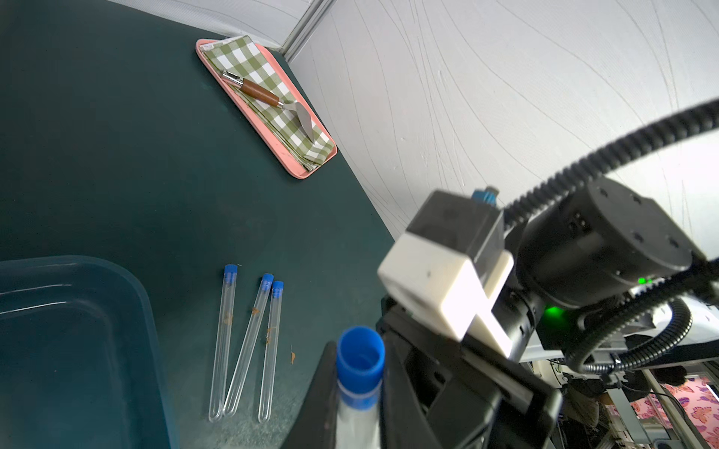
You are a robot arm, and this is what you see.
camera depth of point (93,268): 7.9 inches
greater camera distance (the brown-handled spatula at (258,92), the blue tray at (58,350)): the brown-handled spatula
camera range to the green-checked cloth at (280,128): 21.0 inches
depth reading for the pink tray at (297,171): 20.5 inches
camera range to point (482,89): 22.1 inches
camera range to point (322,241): 19.6 inches
